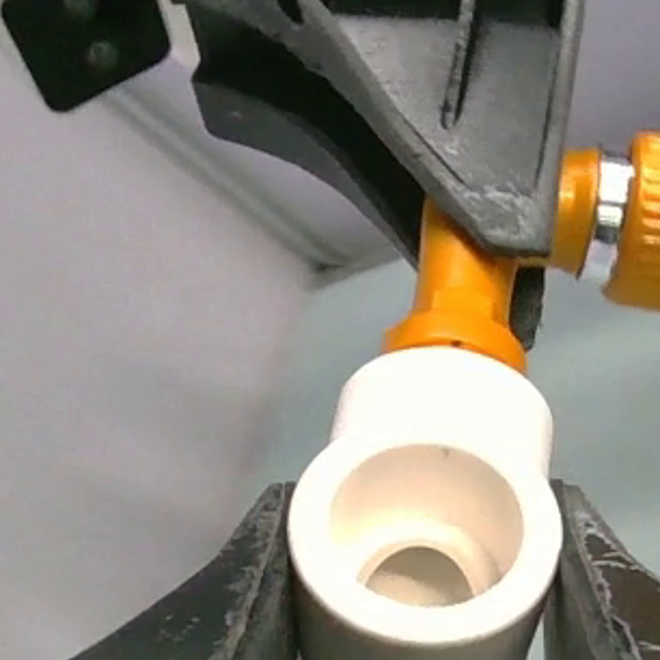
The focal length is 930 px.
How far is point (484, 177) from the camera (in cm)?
18.1
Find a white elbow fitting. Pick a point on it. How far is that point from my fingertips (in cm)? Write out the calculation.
Where the fingertips would meet: at (437, 501), depth ≈ 14.9 cm
White elbow fitting: at (423, 512), depth ≈ 12.8 cm
Ahead = object depth − fingertip depth = 12.8 − 14.9 = -2.1 cm
Right of the fingertips ≈ -0.2 cm
Down from the fingertips ≈ -0.1 cm
Total distance = √(ahead² + right² + down²) = √((-2.1)² + (-0.2)² + (-0.1)²) = 2.1 cm
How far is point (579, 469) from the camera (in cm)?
67.5
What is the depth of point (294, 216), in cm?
103.3
